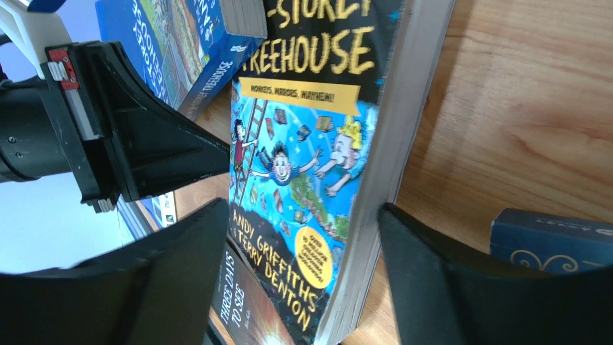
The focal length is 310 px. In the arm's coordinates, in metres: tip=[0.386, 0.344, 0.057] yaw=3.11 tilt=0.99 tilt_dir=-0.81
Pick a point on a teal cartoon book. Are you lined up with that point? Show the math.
Teal cartoon book: pixel (302, 158)
Where the gripper would land if lowered vertically: (317, 201)
Gap right in the picture ≈ -0.012 m
Gap up in the picture ≈ 0.020 m
Picture right, in the arm's axes = (cos(yaw), sin(yaw)) = (cos(3.11), sin(3.11)) = (-1.000, 0.032)
Picture up, in the arm's axes = (-sin(yaw), cos(yaw)) = (-0.032, -1.000)
Move = gap right × picture right + gap up × picture up = -0.012 × (-1.000, 0.032) + 0.020 × (-0.032, -1.000) = (0.011, -0.020) m
Target = tip + move = (0.386, 0.344) + (0.011, -0.020) = (0.397, 0.324) m
Distance to move = √(0.011² + (-0.020)²) = 0.023 m
Lined up (within 0.02 m)? 0.023 ≥ 0.02, so no
